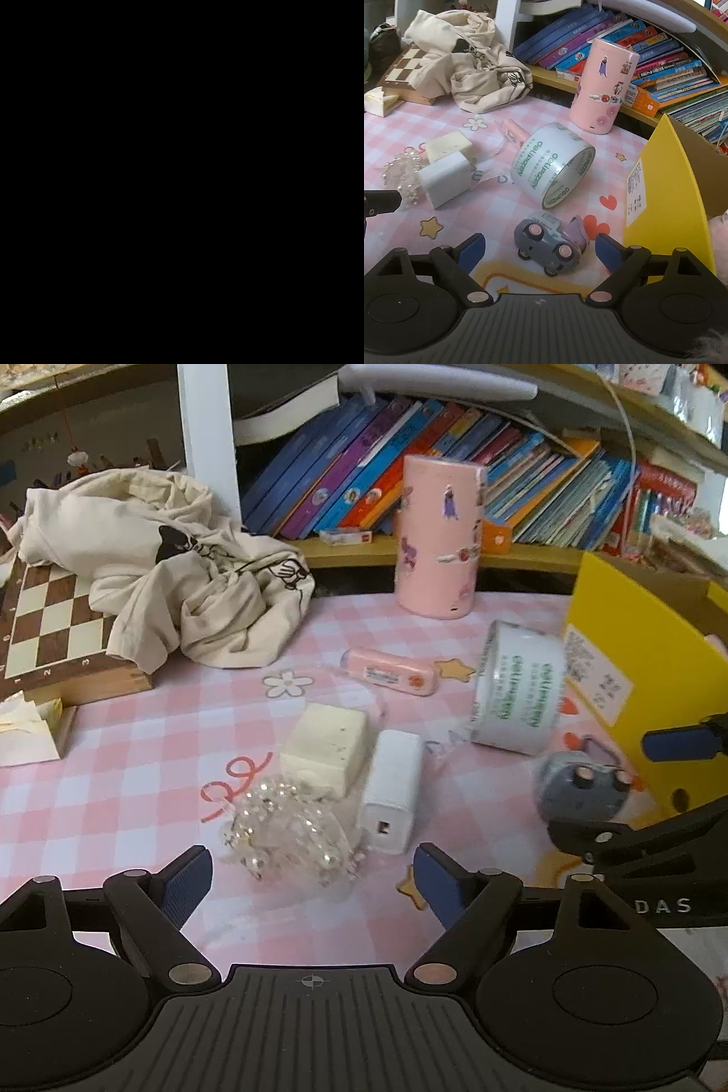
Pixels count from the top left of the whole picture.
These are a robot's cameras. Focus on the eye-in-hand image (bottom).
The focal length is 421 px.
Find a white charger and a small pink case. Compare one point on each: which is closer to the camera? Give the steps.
White charger: at (392, 792), depth ≈ 19.8 cm
Small pink case: at (388, 671), depth ≈ 31.2 cm
Compare the depths: 19.8 < 31.2
Closer to the camera: white charger
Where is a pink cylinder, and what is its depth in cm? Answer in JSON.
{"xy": [443, 537], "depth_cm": 34.6}
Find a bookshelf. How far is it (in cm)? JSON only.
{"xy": [346, 554], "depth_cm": 43.8}
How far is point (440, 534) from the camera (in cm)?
34.3
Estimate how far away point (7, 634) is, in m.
0.288
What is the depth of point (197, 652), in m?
0.348
